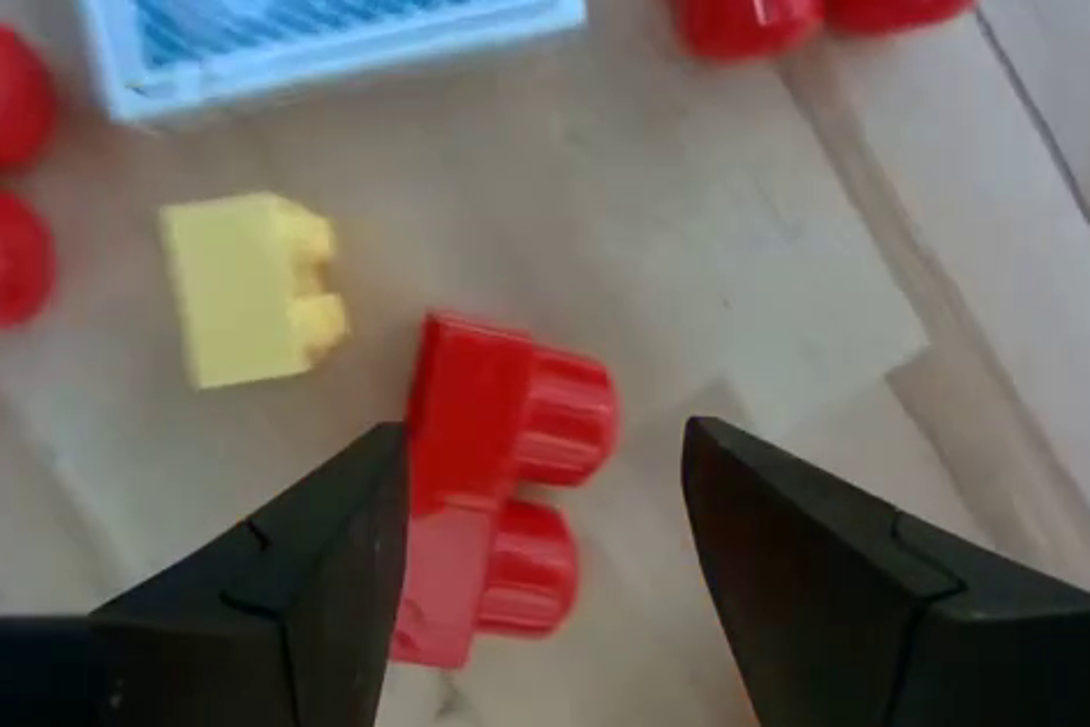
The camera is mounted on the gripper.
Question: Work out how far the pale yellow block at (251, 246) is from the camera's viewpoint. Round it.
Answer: 0.13 m, roughly.

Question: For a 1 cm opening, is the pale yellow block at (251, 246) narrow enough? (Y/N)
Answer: N

